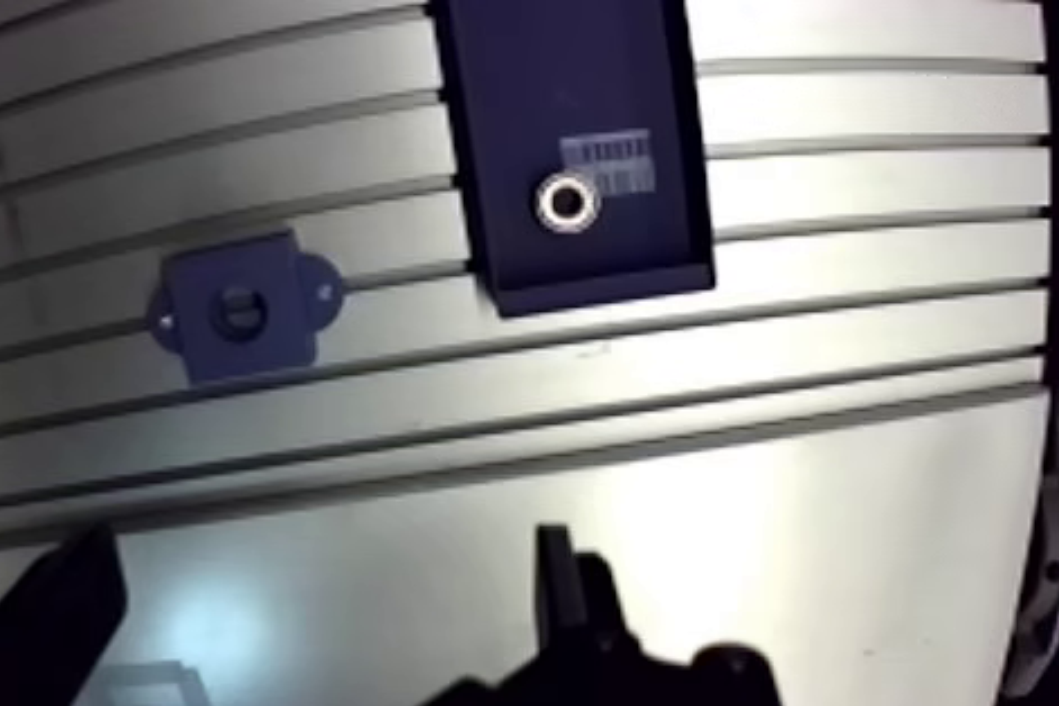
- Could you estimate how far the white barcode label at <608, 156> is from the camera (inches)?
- 18.1 inches.
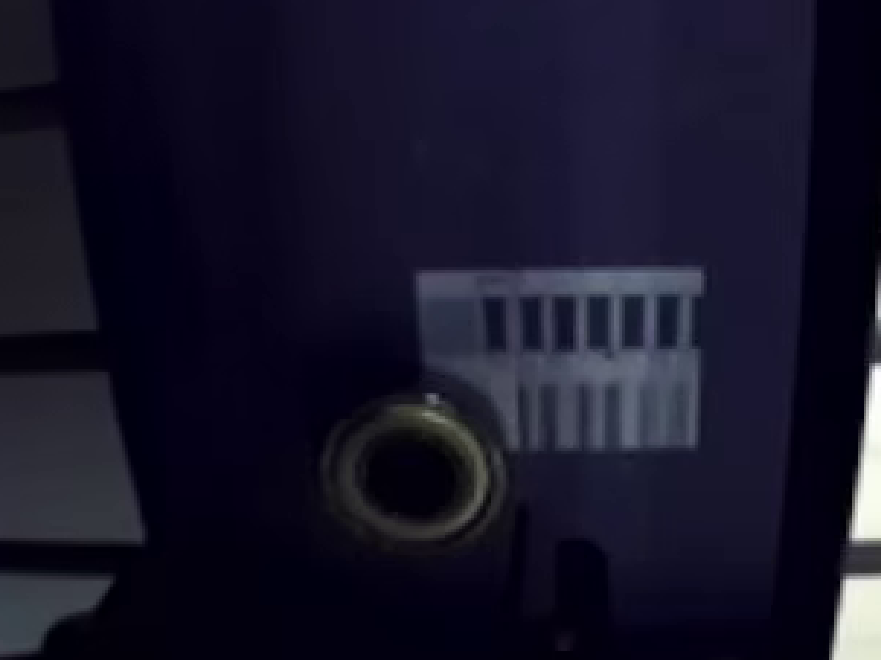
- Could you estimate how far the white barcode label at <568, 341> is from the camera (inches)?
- 7.8 inches.
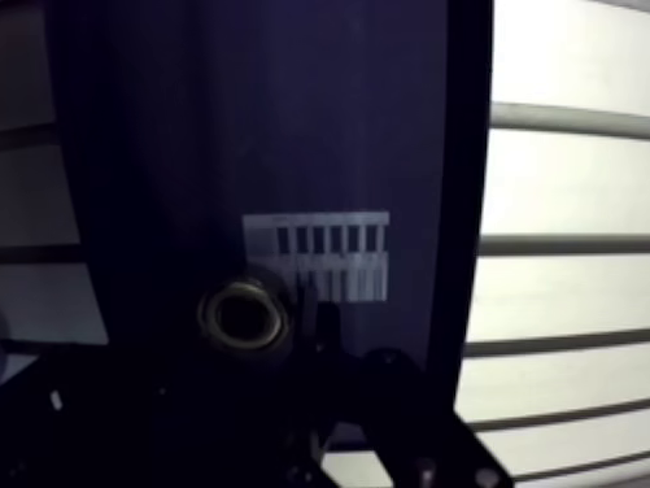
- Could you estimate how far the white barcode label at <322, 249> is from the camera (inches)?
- 6.9 inches.
